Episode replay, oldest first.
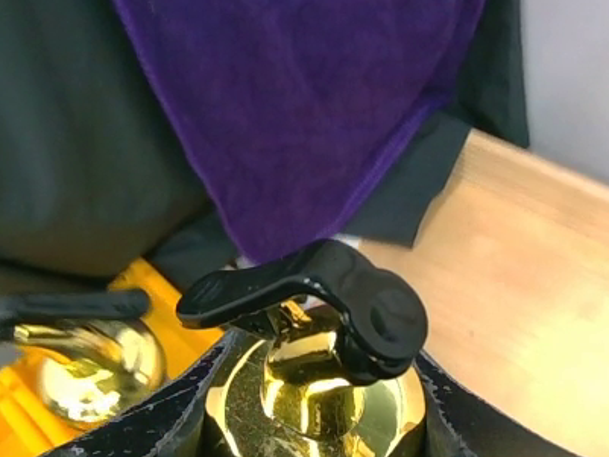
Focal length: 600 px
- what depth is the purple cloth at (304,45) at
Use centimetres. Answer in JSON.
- {"answer_cm": 33.9}
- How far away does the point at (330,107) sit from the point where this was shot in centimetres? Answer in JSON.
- {"answer_cm": 38.5}
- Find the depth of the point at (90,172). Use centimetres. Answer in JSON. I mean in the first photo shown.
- {"answer_cm": 31.6}
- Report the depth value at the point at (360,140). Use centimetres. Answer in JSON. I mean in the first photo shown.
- {"answer_cm": 43.6}
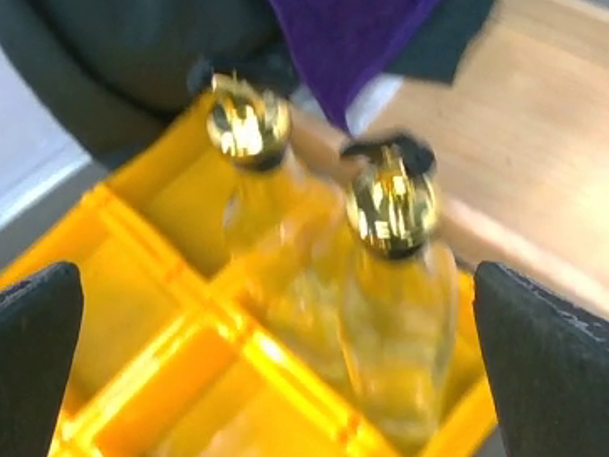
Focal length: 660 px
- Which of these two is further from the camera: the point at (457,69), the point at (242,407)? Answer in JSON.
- {"answer": "point at (457,69)"}
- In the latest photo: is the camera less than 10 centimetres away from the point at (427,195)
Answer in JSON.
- {"answer": false}
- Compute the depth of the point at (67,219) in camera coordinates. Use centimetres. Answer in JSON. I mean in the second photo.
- {"answer_cm": 53.3}
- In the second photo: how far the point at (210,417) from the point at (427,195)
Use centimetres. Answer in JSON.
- {"answer_cm": 31.3}
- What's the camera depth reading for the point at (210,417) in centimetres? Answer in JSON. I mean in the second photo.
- {"answer_cm": 48.0}
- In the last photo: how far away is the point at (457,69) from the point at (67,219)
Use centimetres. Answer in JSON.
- {"answer_cm": 35.4}
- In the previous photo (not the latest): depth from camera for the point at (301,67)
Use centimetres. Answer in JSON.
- {"answer_cm": 34.6}
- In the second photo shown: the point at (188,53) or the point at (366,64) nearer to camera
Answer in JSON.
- {"answer": "point at (188,53)"}
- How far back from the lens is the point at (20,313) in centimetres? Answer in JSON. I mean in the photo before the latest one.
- {"answer_cm": 14.6}
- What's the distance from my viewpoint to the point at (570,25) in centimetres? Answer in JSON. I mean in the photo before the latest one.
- {"answer_cm": 43.7}
